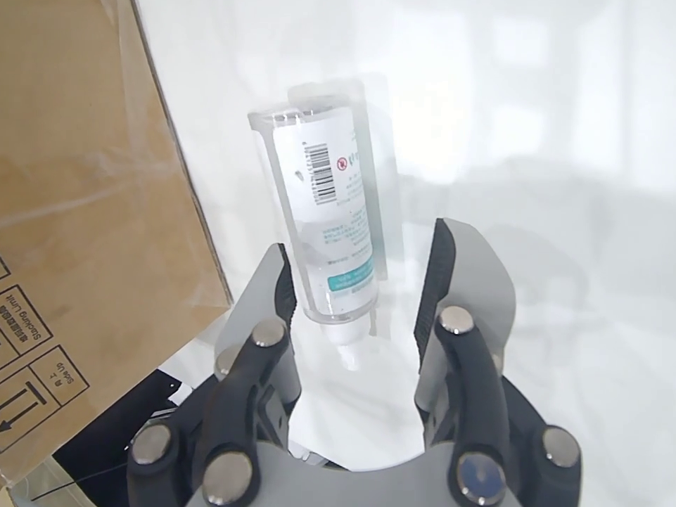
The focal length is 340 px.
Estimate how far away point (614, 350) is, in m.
0.145
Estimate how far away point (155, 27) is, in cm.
18.4
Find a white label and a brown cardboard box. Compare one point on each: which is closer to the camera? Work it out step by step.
White label: pixel (319, 152), depth ~ 13.2 cm
Brown cardboard box: pixel (72, 255), depth ~ 16.7 cm
Compare the depths: 13.2 < 16.7
Answer: white label
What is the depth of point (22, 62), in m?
0.142
